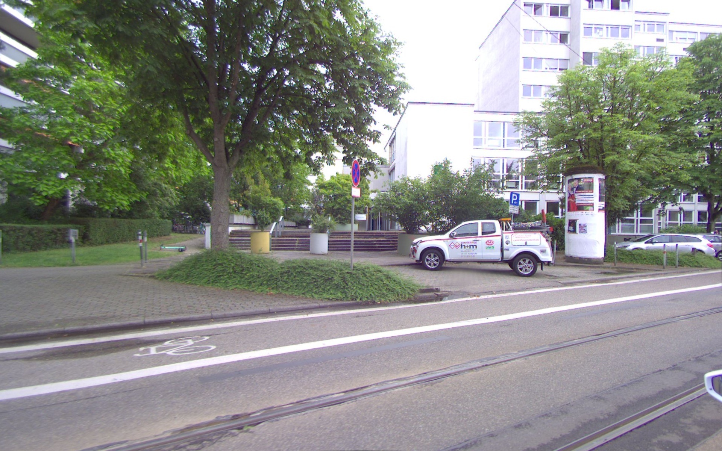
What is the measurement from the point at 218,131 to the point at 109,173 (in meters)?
14.4

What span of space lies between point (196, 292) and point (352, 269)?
11.0 feet

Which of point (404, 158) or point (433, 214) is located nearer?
point (433, 214)

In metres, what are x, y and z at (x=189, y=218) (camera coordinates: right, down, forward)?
(-15.50, -0.80, 32.87)

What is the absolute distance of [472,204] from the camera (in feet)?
64.9

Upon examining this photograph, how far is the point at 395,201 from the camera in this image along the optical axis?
18409 millimetres

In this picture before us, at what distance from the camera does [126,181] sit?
21.3 m

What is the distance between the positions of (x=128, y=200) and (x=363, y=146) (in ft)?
57.9

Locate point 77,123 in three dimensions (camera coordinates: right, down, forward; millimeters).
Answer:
(-11319, -3968, 14650)

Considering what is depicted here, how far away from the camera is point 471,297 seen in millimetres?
8364

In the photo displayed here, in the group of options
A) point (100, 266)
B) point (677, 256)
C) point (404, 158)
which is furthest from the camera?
point (404, 158)

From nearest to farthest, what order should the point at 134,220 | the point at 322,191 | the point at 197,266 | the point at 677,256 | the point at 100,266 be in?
1. the point at 197,266
2. the point at 100,266
3. the point at 677,256
4. the point at 134,220
5. the point at 322,191

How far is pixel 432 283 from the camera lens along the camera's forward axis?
996cm

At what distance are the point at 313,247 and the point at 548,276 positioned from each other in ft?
33.7

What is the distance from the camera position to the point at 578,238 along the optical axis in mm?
16528

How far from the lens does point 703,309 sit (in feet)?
23.5

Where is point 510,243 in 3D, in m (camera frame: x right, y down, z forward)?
(4.98, 0.49, 12.51)

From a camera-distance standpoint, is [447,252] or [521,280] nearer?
[521,280]

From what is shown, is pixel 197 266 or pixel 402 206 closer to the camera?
pixel 197 266

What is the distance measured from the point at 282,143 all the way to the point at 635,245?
19109 mm

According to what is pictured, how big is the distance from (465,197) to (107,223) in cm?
1797

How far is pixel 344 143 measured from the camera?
11266 mm

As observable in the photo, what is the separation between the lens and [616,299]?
8147 millimetres
